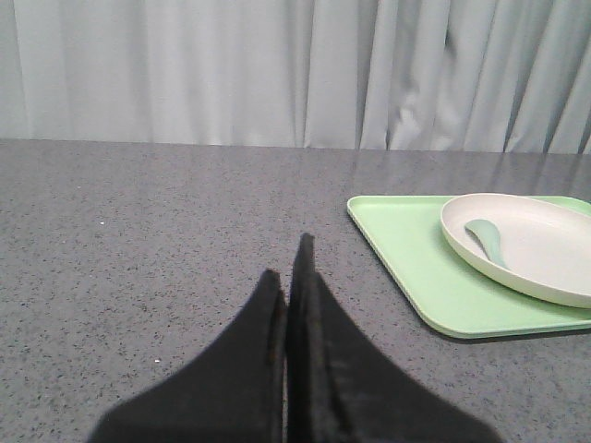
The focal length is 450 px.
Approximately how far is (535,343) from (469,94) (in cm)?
56.3

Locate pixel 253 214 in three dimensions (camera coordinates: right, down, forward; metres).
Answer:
(-0.053, 0.017, 0.555)

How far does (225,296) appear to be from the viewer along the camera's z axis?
404 mm

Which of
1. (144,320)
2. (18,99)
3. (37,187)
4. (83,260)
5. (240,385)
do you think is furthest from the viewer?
(18,99)

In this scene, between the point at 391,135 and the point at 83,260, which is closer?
the point at 83,260

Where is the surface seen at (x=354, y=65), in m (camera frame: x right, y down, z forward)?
(0.097, -0.227, 0.764)

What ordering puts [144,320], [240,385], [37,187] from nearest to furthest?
[240,385], [144,320], [37,187]

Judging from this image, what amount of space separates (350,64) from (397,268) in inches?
16.39

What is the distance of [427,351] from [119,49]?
602 millimetres

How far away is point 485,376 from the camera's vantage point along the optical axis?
351 millimetres

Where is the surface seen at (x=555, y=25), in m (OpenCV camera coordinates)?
(0.460, -0.312, 0.809)

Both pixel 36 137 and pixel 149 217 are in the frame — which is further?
pixel 36 137

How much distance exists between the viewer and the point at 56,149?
68.6cm

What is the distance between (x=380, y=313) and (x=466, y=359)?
77 mm

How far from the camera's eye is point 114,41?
2.234 feet

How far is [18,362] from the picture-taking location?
318 millimetres

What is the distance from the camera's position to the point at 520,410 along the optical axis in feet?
1.064

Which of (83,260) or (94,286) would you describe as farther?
(83,260)

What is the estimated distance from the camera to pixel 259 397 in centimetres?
6.3

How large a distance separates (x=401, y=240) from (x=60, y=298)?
353mm

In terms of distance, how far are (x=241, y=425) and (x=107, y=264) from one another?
1.359 feet

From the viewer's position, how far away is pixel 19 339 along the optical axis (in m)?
0.337

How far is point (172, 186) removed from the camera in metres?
0.606
